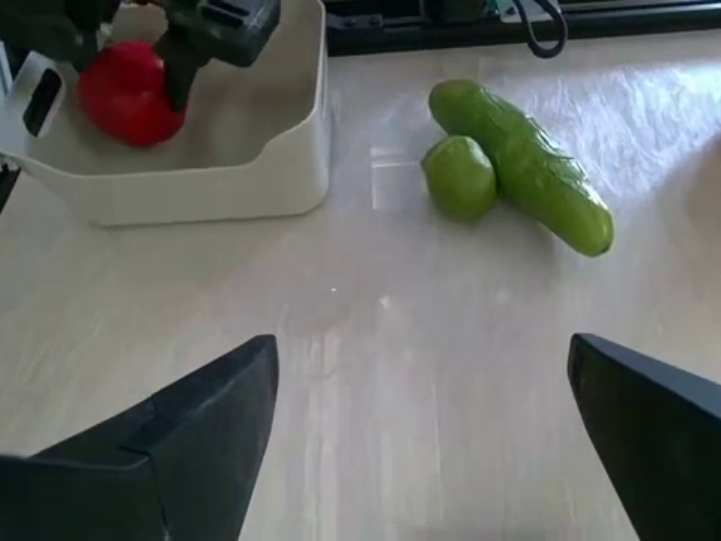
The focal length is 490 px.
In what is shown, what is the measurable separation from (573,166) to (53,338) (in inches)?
13.48

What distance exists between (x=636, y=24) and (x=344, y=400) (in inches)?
15.52

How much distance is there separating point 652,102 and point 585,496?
0.977 feet

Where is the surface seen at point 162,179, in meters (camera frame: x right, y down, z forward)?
(-0.120, -0.056, 0.304)

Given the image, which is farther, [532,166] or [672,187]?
[672,187]

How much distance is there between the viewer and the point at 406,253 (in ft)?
1.047

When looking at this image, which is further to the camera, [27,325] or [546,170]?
[27,325]

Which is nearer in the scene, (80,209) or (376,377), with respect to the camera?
(376,377)

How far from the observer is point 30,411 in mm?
294

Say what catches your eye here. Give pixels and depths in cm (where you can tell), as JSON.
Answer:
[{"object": "cucumber", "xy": [535, 172], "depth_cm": 29.2}, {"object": "clear bin", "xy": [272, 166]}, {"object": "lime", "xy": [460, 178], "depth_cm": 29.8}]

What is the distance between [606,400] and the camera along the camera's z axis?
0.089 m

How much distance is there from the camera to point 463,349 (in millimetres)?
281

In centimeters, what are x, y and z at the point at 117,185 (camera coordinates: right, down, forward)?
(-15.1, -5.3, 31.1)

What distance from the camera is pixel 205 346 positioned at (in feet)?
0.990

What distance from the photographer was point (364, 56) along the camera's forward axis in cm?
43.0

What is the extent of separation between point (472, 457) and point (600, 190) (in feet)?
0.663

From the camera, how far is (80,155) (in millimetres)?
375

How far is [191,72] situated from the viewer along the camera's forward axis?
31.3 centimetres
